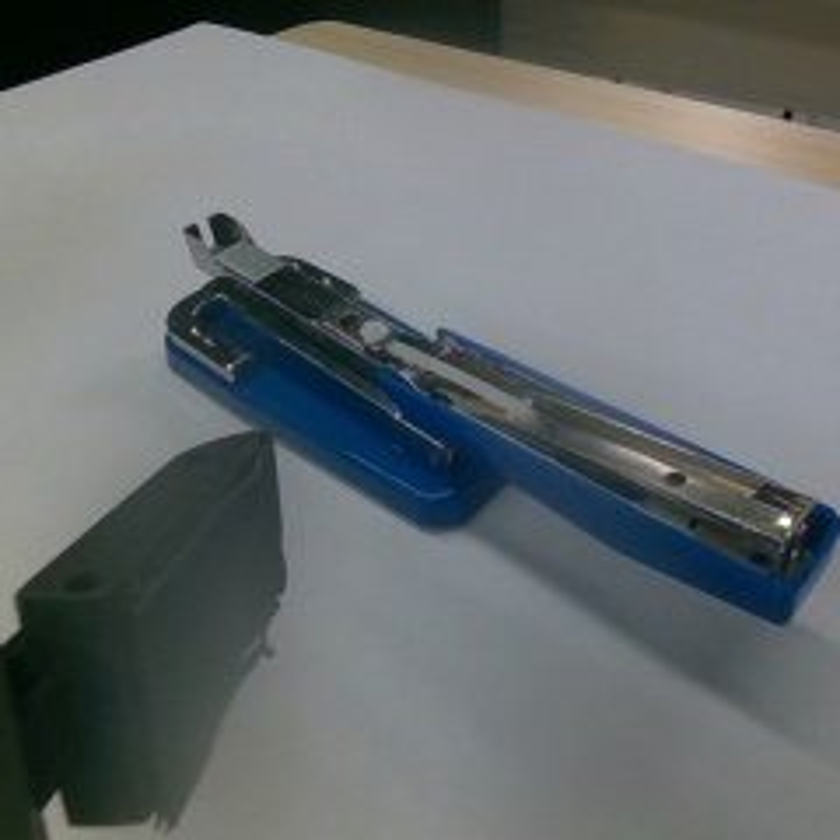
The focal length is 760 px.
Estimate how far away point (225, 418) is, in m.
0.234
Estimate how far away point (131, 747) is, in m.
0.064
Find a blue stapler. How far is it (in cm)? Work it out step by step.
Location: (421, 414)
Edges: (442, 527), (520, 366)
Apparent span = √((520 - 442)² + (527 - 366)²) = 179 px
True span ≈ 4.5 cm
Depth = focal length × true span / apparent span = 760 × 4.5 / 179 = 19.1 cm
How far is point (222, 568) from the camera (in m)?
0.079
